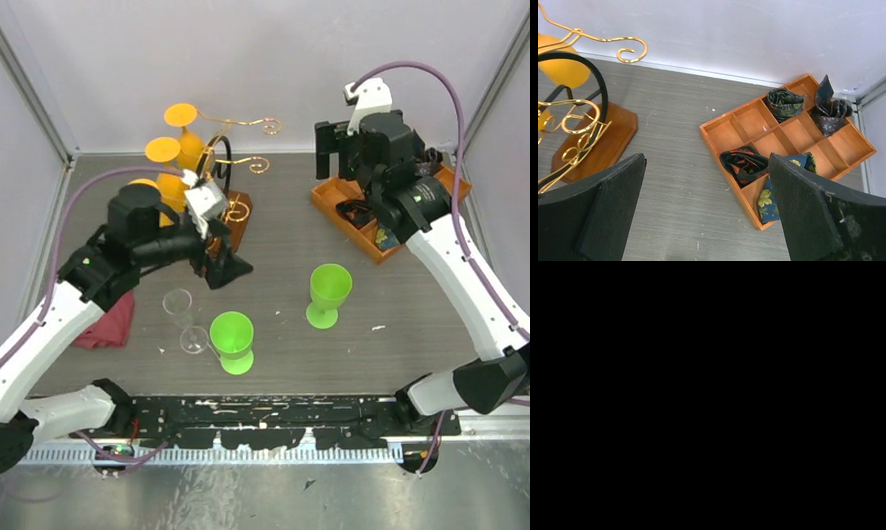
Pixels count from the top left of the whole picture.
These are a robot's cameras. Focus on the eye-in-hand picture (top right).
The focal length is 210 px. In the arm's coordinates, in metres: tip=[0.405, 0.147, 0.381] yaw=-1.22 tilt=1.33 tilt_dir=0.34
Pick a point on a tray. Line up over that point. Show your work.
Tray: at (725, 136)
Spot straight below the gripper: (698, 211)
Gap right in the picture ≈ 0.066 m
Gap up in the picture ≈ 0.180 m
Picture right, in the arm's axes = (cos(yaw), sin(yaw)) = (cos(-1.22), sin(-1.22)) = (0.344, -0.939)
Picture up, in the arm's axes = (-sin(yaw), cos(yaw)) = (0.939, 0.344)
Move = gap right * picture right + gap up * picture up = 0.066 * (0.344, -0.939) + 0.180 * (0.939, 0.344) = (0.192, 0.000) m
Goal = tip + move = (0.405, 0.147) + (0.192, 0.000) = (0.597, 0.147) m
Length of the move = sqrt(0.192^2 + 0.000^2) = 0.192 m
Lined up to begin with (within 0.02 m)? 0.192 >= 0.02, so no
